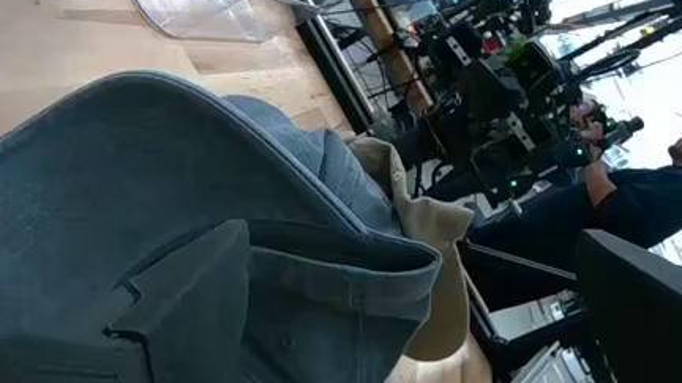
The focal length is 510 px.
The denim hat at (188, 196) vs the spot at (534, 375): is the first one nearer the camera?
Yes.
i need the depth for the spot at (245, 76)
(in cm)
50.2 cm, roughly.
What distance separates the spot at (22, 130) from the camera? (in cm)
Its depth is about 22.6 cm.
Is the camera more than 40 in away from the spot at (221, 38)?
No.
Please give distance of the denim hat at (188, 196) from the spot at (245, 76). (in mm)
About 284 mm.
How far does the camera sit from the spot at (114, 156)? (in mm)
About 235 mm.
